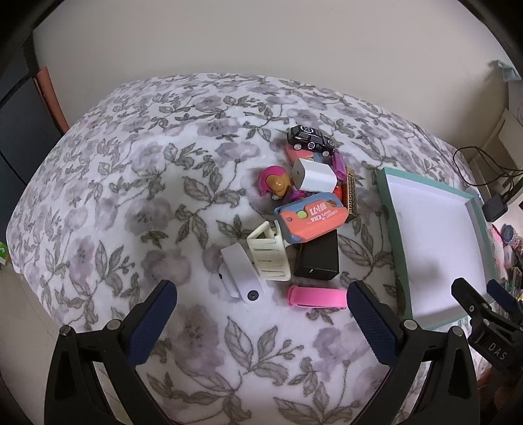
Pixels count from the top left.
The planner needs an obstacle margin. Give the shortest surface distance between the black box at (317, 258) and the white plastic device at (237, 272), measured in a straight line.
4.0 centimetres.
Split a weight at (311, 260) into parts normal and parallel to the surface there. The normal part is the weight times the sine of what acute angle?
87 deg.
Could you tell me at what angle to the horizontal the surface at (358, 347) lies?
0 deg.
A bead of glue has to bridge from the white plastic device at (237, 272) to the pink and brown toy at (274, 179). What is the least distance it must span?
8.0 centimetres.
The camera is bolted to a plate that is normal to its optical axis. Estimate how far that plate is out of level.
31 deg.
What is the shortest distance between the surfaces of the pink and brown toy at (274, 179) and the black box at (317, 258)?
6.7 centimetres.
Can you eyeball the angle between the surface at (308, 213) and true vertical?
84 deg.
